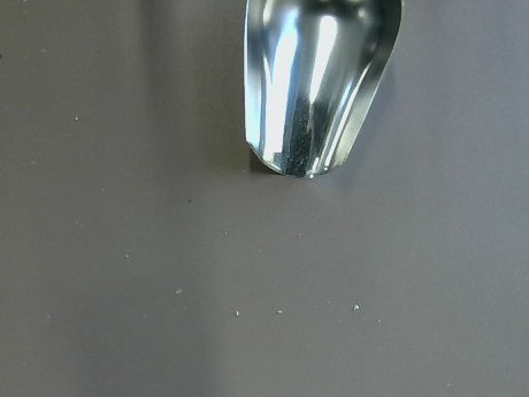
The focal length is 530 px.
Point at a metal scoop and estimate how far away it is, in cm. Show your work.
Pixel: (321, 40)
Edge pixels: (245, 80), (378, 80)
Size in the image = 378 - 245 = 133 px
Physical size: about 8.4 cm
Depth = focal length * physical size / size in the image = 530 * 8.4 / 133 = 33.5 cm
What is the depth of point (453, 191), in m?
0.359
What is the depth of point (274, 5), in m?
0.333
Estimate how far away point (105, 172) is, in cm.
36.3
